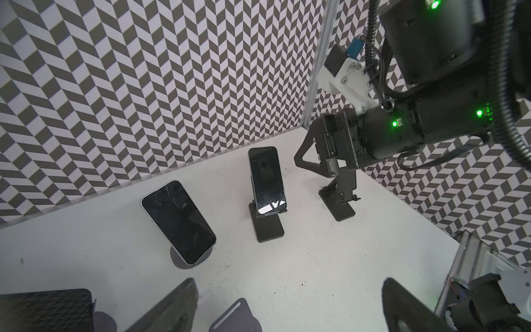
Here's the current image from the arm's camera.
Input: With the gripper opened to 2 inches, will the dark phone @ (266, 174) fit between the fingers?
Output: No.
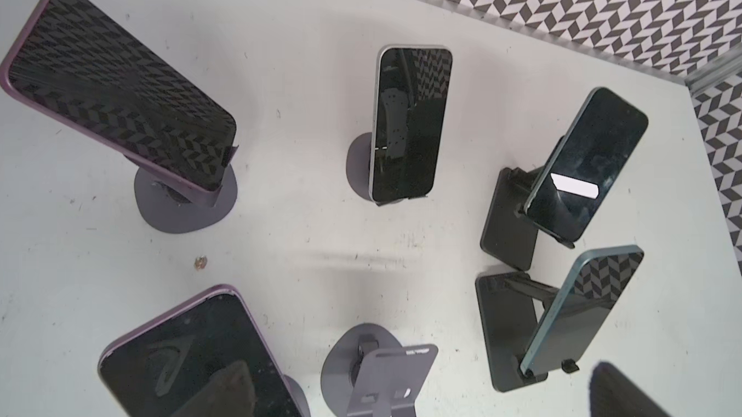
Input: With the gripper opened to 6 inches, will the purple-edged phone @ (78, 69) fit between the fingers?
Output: Yes.
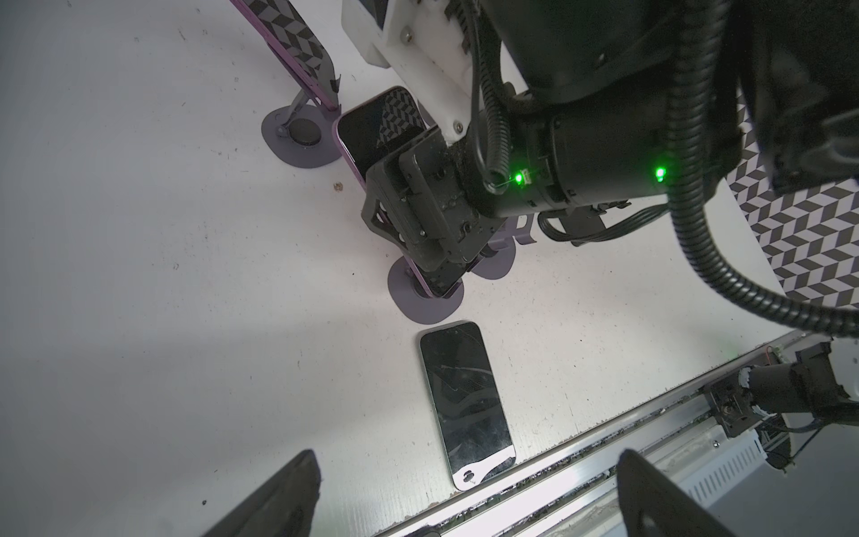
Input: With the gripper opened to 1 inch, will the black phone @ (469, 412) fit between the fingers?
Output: No.
